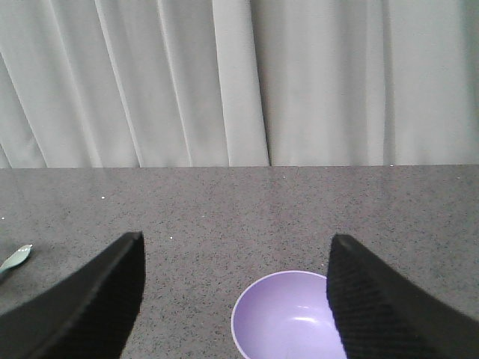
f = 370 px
1. Can you tell how far the bowl seen at (281, 317) is from the camera?
42.4 cm.
2. Need the left-right offset of the bowl seen at (281, 317) wrt the fingertips.
Right 5.1 cm.
3. Report the bowl seen at (281, 317)'s offset above or below the gripper's aim line in the tool frame.
Down 24.1 cm.
